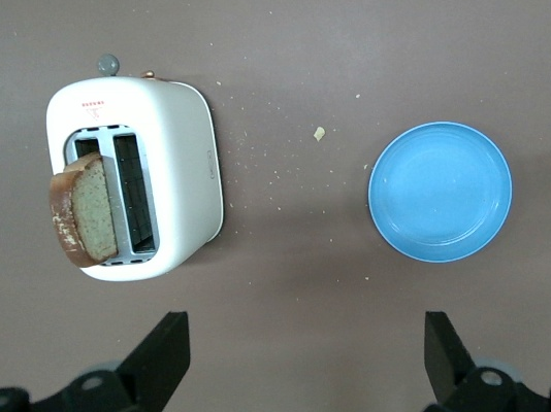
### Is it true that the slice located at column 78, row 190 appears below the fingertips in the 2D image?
no

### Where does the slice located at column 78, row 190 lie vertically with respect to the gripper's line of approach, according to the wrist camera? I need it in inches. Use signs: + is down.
-0.9

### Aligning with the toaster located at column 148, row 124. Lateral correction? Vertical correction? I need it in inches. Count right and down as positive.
[-7.1, -3.4]

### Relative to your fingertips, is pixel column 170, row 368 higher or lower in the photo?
lower

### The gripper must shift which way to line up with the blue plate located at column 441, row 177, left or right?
right

